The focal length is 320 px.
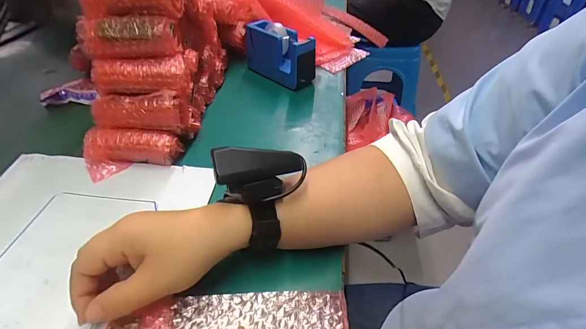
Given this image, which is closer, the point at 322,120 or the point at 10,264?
the point at 10,264

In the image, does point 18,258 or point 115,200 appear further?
point 115,200

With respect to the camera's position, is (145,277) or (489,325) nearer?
(489,325)

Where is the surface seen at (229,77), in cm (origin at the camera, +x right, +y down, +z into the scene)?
(-11.4, -15.5, 57.9)

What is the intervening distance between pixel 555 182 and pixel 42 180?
0.477 metres

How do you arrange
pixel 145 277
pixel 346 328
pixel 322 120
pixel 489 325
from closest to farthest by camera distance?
pixel 489 325 → pixel 145 277 → pixel 346 328 → pixel 322 120

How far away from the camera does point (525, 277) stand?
18.2 cm

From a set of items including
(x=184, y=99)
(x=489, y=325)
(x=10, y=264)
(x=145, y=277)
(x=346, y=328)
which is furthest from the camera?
(x=184, y=99)

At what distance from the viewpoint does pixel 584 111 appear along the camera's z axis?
0.185 m

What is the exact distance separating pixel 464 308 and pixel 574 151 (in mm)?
117

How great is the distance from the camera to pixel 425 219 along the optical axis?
320 millimetres

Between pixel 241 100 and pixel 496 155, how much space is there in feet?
1.182

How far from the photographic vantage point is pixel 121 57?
1.242 feet

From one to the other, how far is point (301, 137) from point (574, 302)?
1.076 ft

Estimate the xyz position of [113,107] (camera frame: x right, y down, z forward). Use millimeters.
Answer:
(-210, -67, 379)

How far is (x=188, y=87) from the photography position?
40.5cm

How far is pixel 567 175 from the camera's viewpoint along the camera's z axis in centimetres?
18.0

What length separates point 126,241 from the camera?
23.2 centimetres

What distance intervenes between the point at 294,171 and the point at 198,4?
0.308 metres

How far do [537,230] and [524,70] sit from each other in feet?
0.421

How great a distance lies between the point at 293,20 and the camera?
0.678 metres

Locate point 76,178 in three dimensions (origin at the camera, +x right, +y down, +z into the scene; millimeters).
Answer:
(-251, 16, 375)

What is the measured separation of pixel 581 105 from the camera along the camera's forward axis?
0.625 ft
